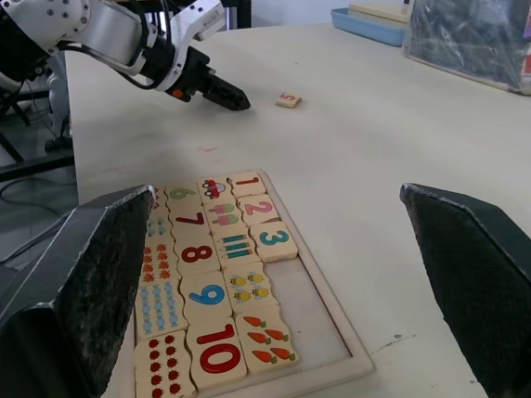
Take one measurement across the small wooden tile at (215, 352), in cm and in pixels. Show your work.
Actual size ≈ 2.6 cm
Edge pixels: (192, 359), (240, 346)
Size in the image = √((240 - 192)² + (359 - 346)²) = 50 px
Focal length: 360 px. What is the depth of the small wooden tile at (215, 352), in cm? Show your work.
Distance = focal length · actual size / size in the image = 360 · 2.6 / 50 = 18.7 cm
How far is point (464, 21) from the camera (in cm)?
53.4
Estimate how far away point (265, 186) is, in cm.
32.1
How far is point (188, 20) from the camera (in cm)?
40.3
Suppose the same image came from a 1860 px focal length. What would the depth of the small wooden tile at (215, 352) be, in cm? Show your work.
Distance = focal length · actual size / size in the image = 1860 · 2.6 / 50 = 96.7 cm
